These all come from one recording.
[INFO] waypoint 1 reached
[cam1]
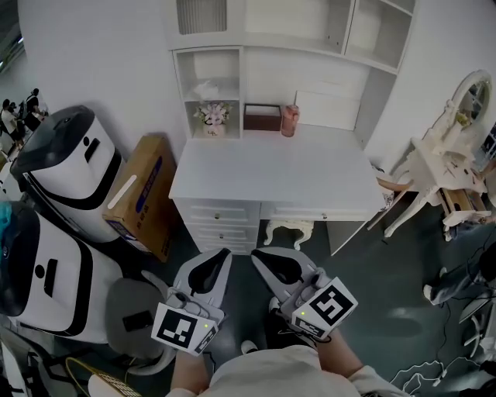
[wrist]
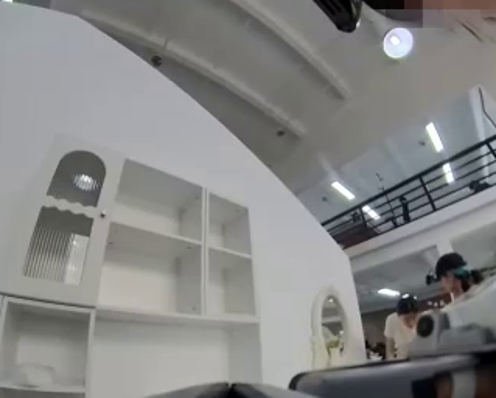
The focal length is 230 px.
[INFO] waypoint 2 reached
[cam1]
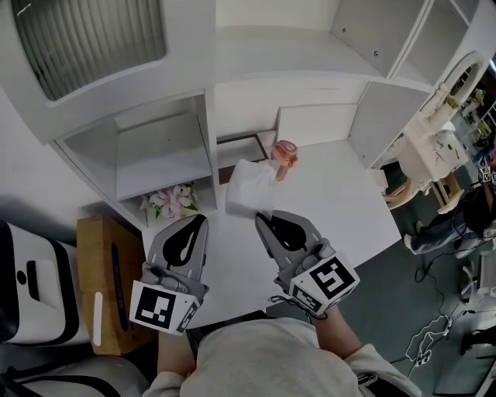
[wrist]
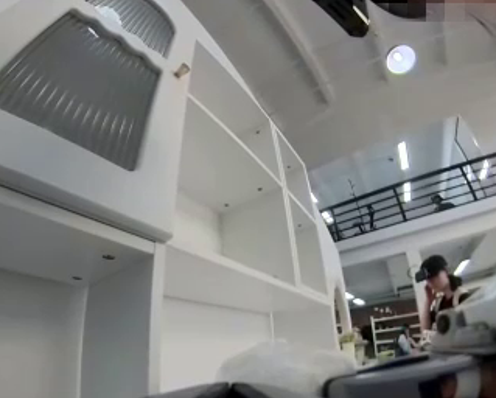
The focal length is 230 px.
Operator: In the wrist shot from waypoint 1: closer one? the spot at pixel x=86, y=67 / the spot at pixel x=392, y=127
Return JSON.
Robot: {"estimate": "spot at pixel x=86, y=67"}
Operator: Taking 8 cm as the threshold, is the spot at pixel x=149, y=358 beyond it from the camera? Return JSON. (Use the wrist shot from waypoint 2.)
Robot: {"estimate": true}
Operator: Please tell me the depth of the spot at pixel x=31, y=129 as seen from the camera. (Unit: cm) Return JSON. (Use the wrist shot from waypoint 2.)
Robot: {"estimate_cm": 17}
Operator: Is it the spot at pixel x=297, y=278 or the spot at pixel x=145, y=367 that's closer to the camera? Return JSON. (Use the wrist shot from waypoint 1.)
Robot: {"estimate": "spot at pixel x=145, y=367"}
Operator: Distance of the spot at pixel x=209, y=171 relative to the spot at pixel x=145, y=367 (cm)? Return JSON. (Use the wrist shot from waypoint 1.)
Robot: {"estimate_cm": 126}
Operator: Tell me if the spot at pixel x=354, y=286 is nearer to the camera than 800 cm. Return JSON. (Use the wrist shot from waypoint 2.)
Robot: {"estimate": true}
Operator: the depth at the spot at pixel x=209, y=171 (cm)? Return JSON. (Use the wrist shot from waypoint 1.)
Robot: {"estimate_cm": 163}
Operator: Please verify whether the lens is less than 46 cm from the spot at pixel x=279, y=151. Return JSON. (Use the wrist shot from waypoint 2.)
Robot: {"estimate": false}
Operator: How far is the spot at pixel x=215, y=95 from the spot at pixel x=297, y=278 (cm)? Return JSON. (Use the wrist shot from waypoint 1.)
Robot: {"estimate_cm": 444}
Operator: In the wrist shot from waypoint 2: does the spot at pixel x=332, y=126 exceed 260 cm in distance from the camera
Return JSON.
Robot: {"estimate": true}
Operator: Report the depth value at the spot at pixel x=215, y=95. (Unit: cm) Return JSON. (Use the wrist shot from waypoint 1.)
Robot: {"estimate_cm": 500}
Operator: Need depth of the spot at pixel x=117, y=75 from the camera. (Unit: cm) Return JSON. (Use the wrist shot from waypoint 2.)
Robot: {"estimate_cm": 30}
